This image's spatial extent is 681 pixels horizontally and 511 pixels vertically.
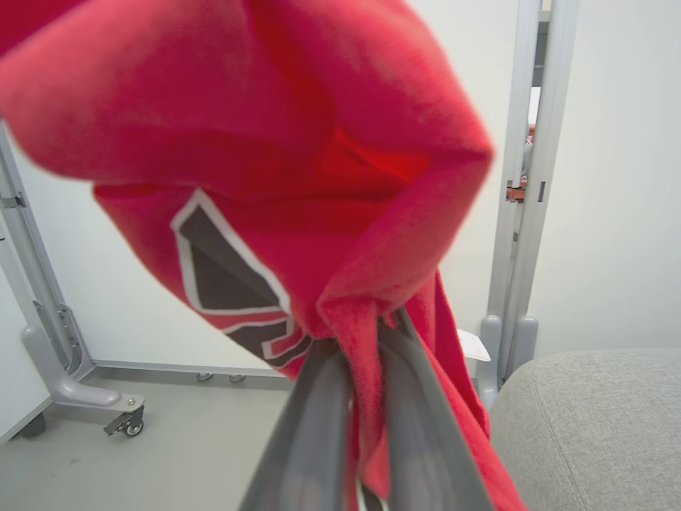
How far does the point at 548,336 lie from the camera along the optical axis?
646 millimetres

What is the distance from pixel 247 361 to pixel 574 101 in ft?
2.60

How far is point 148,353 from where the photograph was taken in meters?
0.82

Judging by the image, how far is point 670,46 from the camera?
1.491 ft

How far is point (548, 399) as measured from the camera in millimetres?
343

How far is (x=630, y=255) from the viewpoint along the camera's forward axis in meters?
0.57

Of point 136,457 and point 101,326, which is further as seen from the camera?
point 101,326

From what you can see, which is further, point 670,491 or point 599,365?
point 599,365

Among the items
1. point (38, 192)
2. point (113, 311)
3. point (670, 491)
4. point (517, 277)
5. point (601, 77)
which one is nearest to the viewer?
point (670, 491)

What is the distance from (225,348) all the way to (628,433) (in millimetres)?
718

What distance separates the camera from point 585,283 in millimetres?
599

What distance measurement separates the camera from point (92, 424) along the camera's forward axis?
2.496ft

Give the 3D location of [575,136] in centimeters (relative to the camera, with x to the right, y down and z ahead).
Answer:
(36.9, -18.6, 52.1)

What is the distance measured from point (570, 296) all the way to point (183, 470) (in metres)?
0.79

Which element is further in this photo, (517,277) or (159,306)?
(159,306)

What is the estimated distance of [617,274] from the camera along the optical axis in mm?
583

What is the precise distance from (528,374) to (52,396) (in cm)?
89.9

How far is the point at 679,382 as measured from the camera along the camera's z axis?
0.31 meters

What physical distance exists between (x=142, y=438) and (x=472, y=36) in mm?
954

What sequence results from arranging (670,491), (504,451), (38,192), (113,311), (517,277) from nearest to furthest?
(670,491) < (504,451) < (517,277) < (38,192) < (113,311)

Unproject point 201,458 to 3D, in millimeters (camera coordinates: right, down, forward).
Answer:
(-266, 391, 672)

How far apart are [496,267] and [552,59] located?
340 millimetres

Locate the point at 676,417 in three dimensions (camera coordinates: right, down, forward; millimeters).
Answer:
(289, 140, 275)
